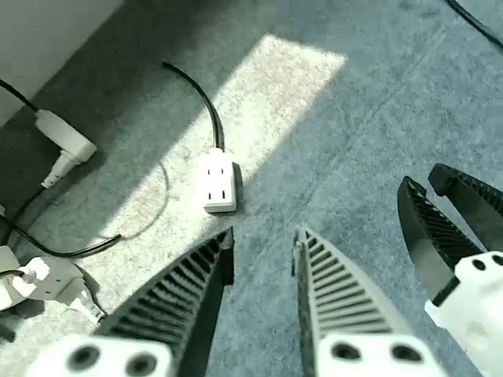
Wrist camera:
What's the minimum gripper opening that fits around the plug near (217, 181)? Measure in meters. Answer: Probably around 0.031 m.
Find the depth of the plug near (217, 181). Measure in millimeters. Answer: That's 305 mm.
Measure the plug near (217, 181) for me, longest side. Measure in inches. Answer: Roughly 2.4 in at its longest.
